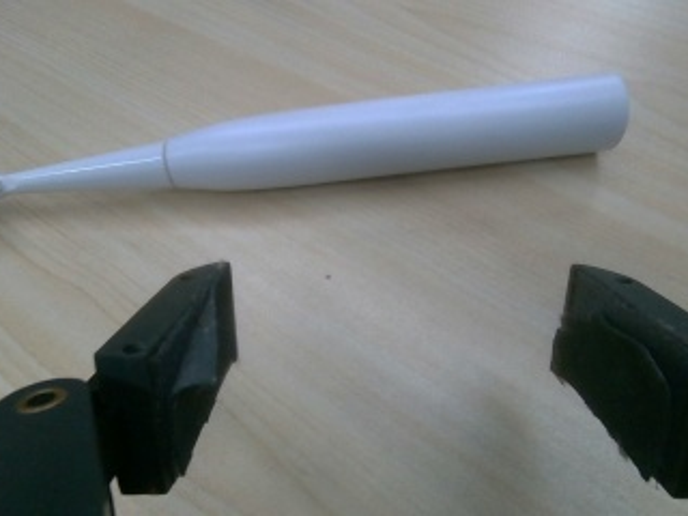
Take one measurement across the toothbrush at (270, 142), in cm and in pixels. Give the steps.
True size ≈ 2.4 cm
Endpoints: (268, 115), (276, 188)
Size in the image = sqrt((276 - 268)^2 + (188 - 115)^2) = 73 px
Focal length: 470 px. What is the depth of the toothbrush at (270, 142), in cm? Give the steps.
Depth = focal length * true size / size in the image = 470 * 2.4 / 73 = 15.5 cm
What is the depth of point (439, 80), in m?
0.190
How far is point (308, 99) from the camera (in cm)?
18.9
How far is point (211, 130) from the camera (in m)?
0.156
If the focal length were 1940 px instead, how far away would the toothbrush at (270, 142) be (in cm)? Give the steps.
Depth = focal length * true size / size in the image = 1940 * 2.4 / 73 = 63.8 cm
